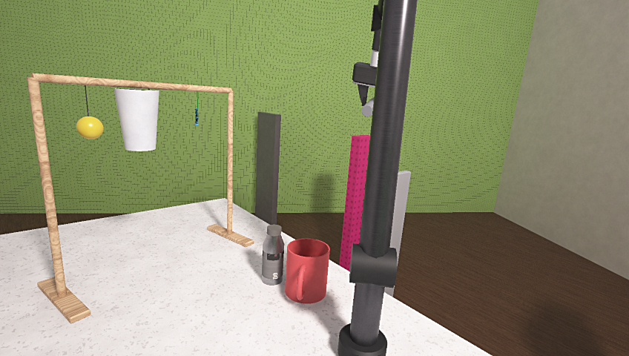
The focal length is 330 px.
**Question:** How far into the scene is the ball located at (90, 127), counting from the camera (cm)?
**Answer:** 56.0

**Question:** How far is the mug located at (308, 268) from me, looking through this camera (cm)?
**Answer:** 61.8

**Question:** what is distance of the cup located at (138, 117) to the camera
I need it in cm.
**Answer:** 59.4

**Question:** Depth of the bottle located at (273, 256) from the viewer (cm)?
**Answer:** 67.2

**Question:** How far back from the lens is point (578, 310) (cm)?
**Answer:** 212.0

**Question:** What distance is there between the ball located at (90, 127) and the mug located at (308, 268) (cm)?
**Answer:** 45.6

